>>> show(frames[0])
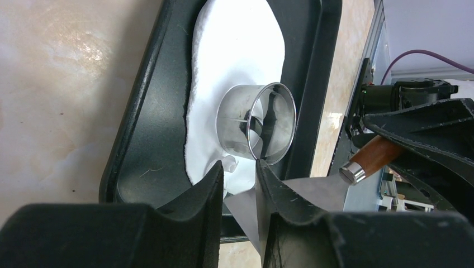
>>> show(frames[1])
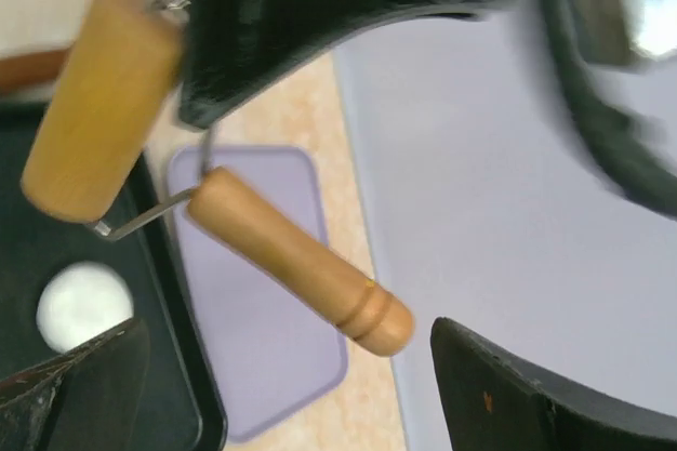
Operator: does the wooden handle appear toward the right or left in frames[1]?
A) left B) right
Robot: A)
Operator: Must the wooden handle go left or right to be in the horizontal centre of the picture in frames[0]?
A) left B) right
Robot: A)
